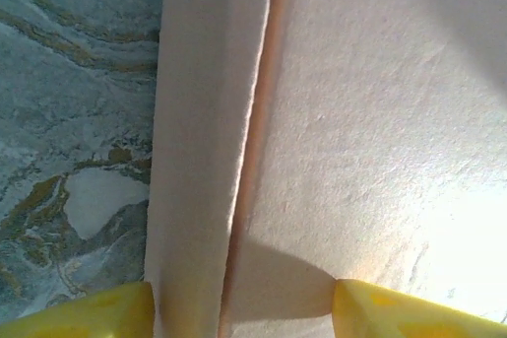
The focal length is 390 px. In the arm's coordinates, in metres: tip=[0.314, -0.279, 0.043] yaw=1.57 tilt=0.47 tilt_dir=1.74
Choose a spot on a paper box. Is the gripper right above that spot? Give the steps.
Paper box: at (350, 116)
Spot straight below the gripper: (241, 302)
Error right in the image ~ 0.020 m
Error up in the image ~ 0.046 m
Image right, in the arm's axes = (cos(yaw), sin(yaw)) = (cos(1.57), sin(1.57)) = (0.001, 1.000)
Image up, in the arm's axes = (-sin(yaw), cos(yaw)) = (-1.000, 0.001)
Move = error right * image right + error up * image up = 0.020 * (0.001, 1.000) + 0.046 * (-1.000, 0.001) = (-0.046, 0.020) m
New position = tip + move = (0.314, -0.279) + (-0.046, 0.020) = (0.268, -0.259) m
Distance to move = sqrt((-0.046)**2 + 0.020**2) = 0.050 m
Lined up (within 0.02 m)? 0.050 >= 0.02, so no
